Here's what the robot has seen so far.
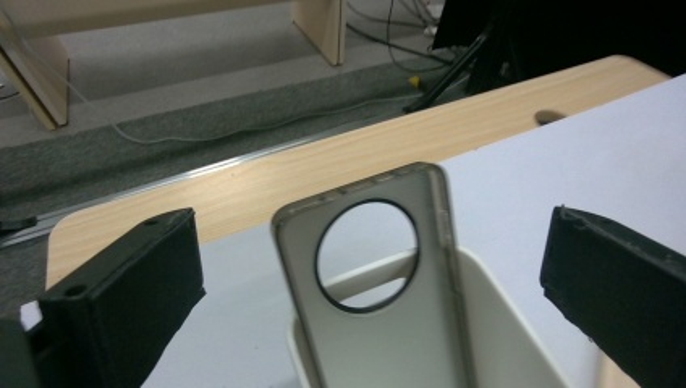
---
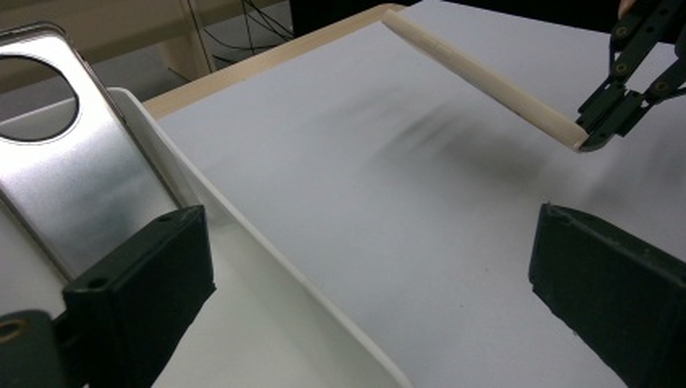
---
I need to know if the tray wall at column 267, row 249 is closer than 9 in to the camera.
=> yep
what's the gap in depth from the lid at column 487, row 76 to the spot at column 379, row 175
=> I'd say 3.0 in.
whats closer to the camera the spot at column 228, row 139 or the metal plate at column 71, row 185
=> The metal plate at column 71, row 185, by the look of it.
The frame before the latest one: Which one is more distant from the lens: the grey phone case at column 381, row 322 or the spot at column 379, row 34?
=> My answer is the spot at column 379, row 34.
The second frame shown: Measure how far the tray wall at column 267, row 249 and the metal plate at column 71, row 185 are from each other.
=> roughly 6.7 in
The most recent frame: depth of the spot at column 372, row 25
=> 21.8 in.
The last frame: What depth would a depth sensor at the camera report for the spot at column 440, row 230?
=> About 10.1 in from the camera.
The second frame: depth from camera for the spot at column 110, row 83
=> The camera is 75.3 in from the spot at column 110, row 83.
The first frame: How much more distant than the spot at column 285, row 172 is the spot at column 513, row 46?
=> Roughly 38.1 in.
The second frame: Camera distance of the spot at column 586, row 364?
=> I'd estimate 7.4 in.
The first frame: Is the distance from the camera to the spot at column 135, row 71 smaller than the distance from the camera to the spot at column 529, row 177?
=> nope
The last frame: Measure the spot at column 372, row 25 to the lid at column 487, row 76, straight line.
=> Somewhere around 15.1 in.
